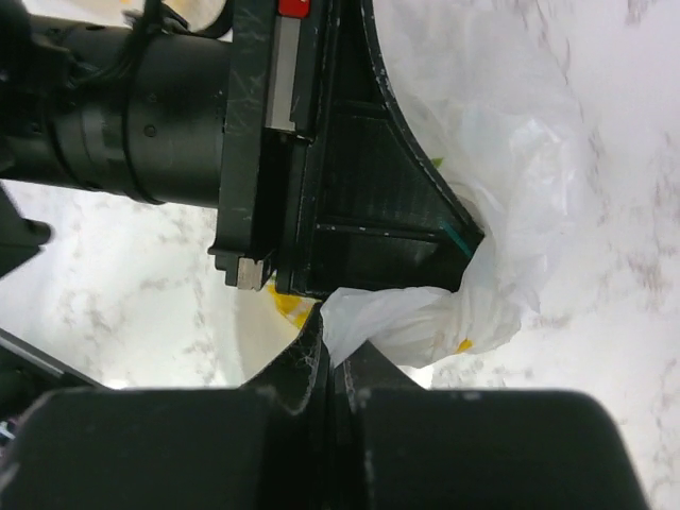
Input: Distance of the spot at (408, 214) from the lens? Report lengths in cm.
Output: 14.1 centimeters
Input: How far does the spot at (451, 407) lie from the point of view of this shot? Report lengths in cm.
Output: 3.3 centimeters
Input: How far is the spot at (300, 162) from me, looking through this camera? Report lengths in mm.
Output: 121 millimeters
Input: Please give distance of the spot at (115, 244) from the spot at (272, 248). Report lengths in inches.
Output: 17.3 inches
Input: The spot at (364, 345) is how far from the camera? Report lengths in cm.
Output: 10.4 centimeters
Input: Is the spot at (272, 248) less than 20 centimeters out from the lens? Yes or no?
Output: yes
